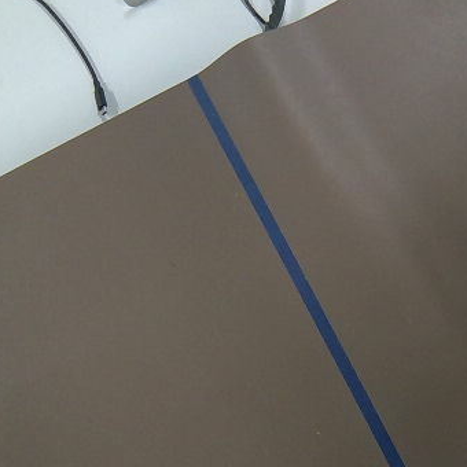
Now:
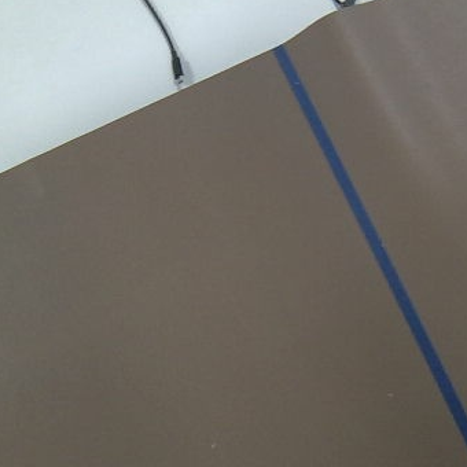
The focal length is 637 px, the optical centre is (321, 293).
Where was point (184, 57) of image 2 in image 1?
[108, 87]
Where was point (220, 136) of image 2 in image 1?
[135, 171]
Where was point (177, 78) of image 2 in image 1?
[101, 110]
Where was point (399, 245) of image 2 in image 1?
[321, 275]
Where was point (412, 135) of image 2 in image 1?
[331, 161]
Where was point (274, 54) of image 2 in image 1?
[189, 85]
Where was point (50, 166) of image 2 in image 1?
out of view
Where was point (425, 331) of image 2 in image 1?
[351, 364]
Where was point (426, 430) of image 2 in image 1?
[356, 466]
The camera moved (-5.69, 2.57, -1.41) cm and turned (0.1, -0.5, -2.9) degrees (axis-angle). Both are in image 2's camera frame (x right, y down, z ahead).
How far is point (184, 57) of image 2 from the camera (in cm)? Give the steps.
In image 1: (108, 87)
Lens distortion: small
Corrected for the turn = (108, 87) rotated by (-0.1, 0.5, 2.9) degrees = (125, 78)
Parallax in x = 125 − 184 = -59 px
Pixels from centre = 125 − 321 = -196 px
Depth = (focal length × move right − pixels from centre × move ahead) ÷ parallax = (637 × (-5.69) − (-196) × (-1.41)) ÷ (-59) = (-3624.53 − 276.36) ÷ (-59) = -3900.89 ÷ (-59) = 66.1 cm
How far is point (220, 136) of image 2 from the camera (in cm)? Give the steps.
In image 1: (135, 171)
Lens distortion: small
Corrected for the turn = (135, 171) rotated by (-0.1, 0.5, 2.9) degrees = (147, 163)
Parallax in x = 147 − 220 = -73 px
Pixels from centre = 147 − 321 = -174 px
Depth = (focal length × move right − pixels from centre × move ahead) ÷ parallax = (637 × (-5.69) − (-174) × (-1.41)) ÷ (-73) = (-3624.53 − 245.34) ÷ (-73) = -3869.87 ÷ (-73) = 53.0 cm
